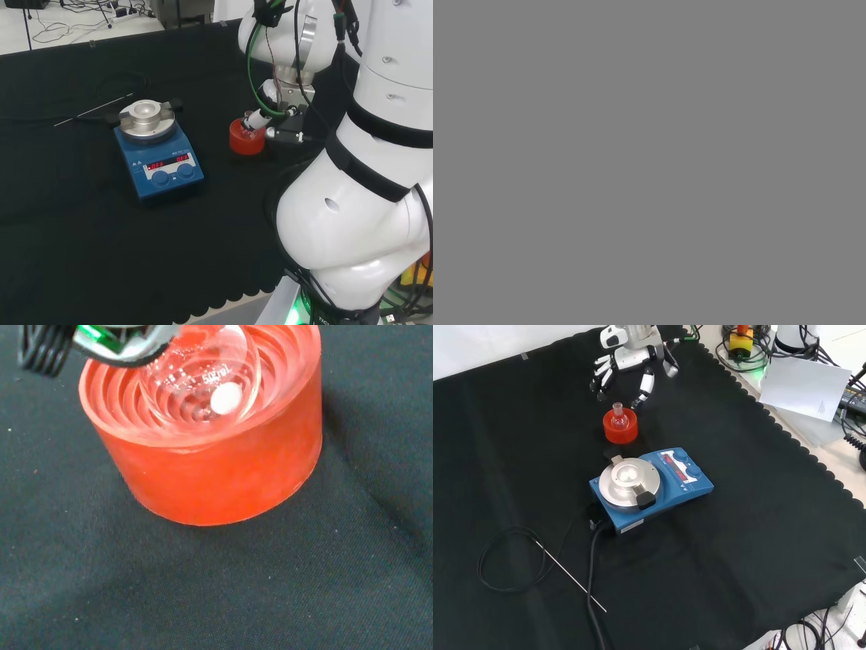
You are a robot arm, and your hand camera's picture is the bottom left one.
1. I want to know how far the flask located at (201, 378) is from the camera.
Roughly 16.6cm.
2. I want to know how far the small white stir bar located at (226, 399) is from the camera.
Roughly 16.6cm.
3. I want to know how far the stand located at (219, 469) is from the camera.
Roughly 15.9cm.
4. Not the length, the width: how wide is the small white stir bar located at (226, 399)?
Roughly 1.3cm.
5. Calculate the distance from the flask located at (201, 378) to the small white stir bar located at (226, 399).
Roughly 1.2cm.
